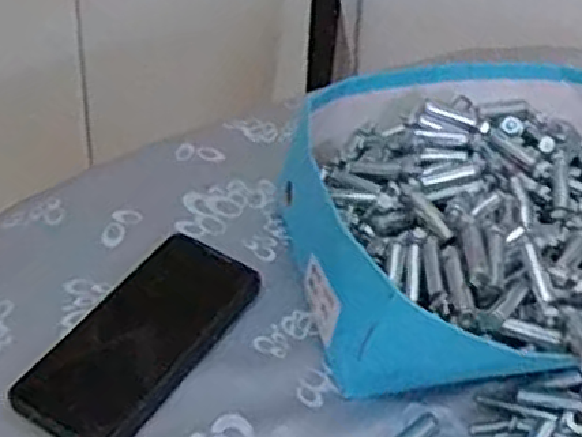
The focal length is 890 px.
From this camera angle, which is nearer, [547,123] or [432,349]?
[432,349]

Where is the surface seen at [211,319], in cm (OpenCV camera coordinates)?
(-5.2, 6.6, 60.2)

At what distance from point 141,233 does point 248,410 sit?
0.170m

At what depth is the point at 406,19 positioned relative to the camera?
51.72 inches

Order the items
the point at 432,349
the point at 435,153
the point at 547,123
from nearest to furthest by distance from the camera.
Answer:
the point at 432,349 → the point at 435,153 → the point at 547,123

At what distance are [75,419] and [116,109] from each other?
3.089ft

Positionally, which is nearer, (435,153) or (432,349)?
(432,349)

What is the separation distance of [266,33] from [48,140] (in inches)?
15.20

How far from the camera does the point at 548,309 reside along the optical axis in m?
0.513

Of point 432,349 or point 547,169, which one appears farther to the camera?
point 547,169

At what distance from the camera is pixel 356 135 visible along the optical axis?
2.239ft

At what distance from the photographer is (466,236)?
21.58 inches

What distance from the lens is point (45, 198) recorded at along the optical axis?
0.674 m

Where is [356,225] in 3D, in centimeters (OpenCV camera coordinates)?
(4.3, 0.4, 58.3)

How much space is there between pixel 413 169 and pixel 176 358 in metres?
0.209

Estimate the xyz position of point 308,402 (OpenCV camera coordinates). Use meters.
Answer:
(0.012, 0.113, 0.561)

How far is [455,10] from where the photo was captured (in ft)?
4.087

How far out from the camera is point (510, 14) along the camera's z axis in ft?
3.841

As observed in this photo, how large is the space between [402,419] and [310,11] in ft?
3.133

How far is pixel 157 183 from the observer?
693mm

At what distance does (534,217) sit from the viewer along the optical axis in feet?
2.012

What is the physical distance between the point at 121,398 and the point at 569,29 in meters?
0.780

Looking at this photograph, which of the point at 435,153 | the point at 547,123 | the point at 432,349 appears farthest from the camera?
the point at 547,123
